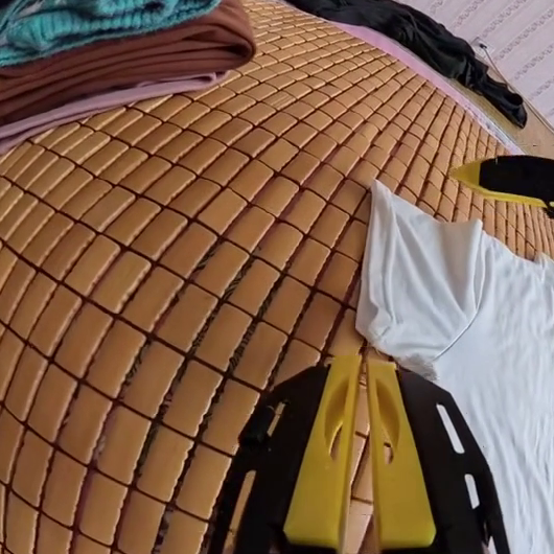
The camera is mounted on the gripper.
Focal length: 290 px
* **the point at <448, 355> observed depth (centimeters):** 21.6
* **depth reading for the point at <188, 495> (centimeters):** 13.5
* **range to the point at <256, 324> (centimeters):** 19.0
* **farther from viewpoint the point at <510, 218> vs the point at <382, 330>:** point at <510, 218>
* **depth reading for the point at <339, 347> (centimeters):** 19.4
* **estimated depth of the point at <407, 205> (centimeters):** 27.3
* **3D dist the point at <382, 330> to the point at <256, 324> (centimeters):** 9.2
